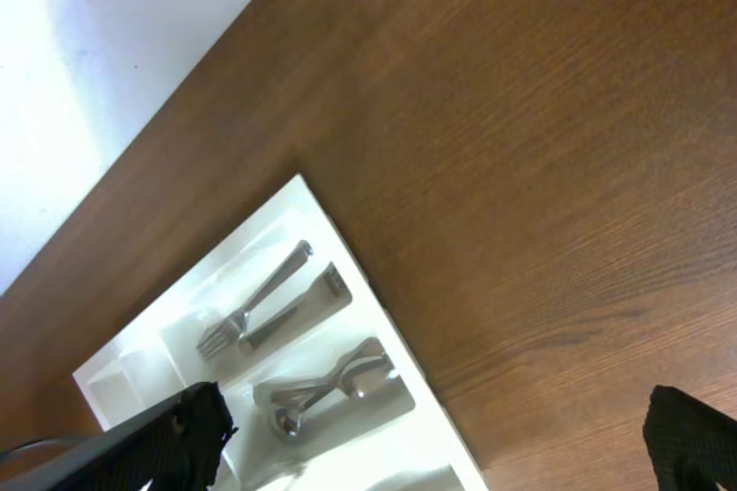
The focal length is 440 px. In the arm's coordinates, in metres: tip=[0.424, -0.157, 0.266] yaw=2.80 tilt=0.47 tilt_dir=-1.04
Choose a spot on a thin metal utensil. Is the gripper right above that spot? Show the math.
Thin metal utensil: pixel (228, 332)
Going straight down, the gripper lands at: (562, 245)
Gap right in the image ~ -0.344 m
Gap up in the image ~ -0.112 m
Image right, in the arm's axes = (cos(yaw), sin(yaw)) = (cos(2.80), sin(2.80)) = (-0.942, 0.335)
Image up, in the arm's axes = (-sin(yaw), cos(yaw)) = (-0.335, -0.942)
Move = gap right * image right + gap up * image up = -0.344 * (-0.942, 0.335) + (-0.112) * (-0.335, -0.942) = (0.362, -0.010) m
Goal = tip + move = (0.424, -0.157) + (0.362, -0.010) = (0.786, -0.167) m
Distance to move = sqrt(0.362**2 + (-0.010)**2) = 0.362 m
Lined up (within 0.02 m)? 0.362 >= 0.02, so no
